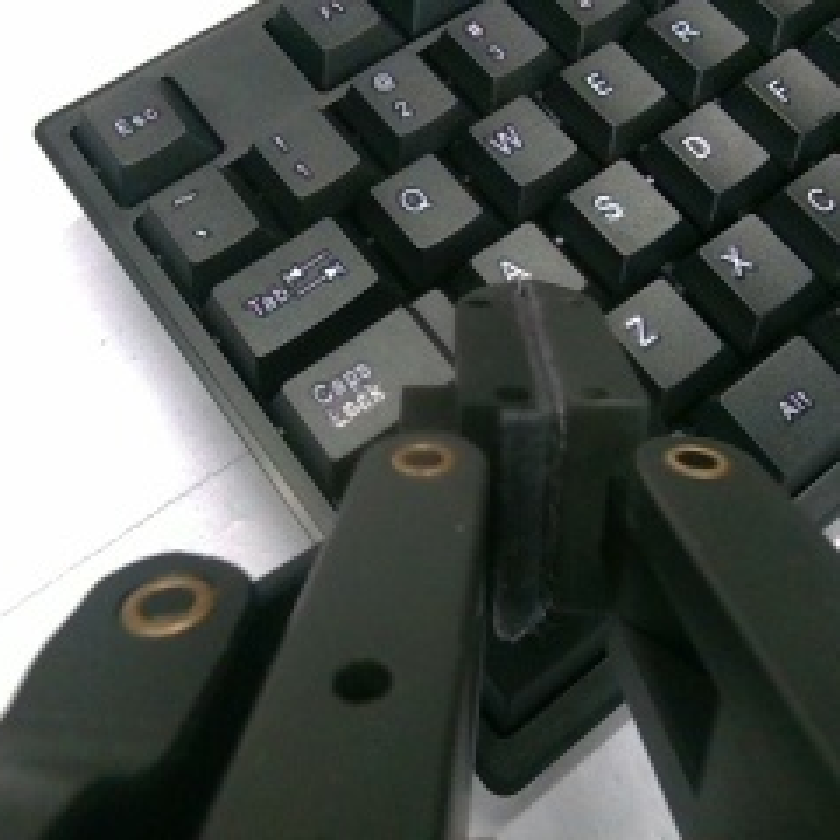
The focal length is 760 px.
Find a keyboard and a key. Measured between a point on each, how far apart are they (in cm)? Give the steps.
Keyboard: at (838, 183), depth ~ 11.8 cm
Key: at (281, 309), depth ~ 11.0 cm
Offset in the image plane ~ 8.7 cm
Depth offset = 11.8 - 11.0 = 0.8 cm
Straight-line distance = sqrt(offset in the image plane**2 + depth offset**2) = sqrt(8.7**2 + 0.8**2) = 8.7 cm
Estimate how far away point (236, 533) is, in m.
0.12
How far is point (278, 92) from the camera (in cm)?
12.7
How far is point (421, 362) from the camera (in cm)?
10.8
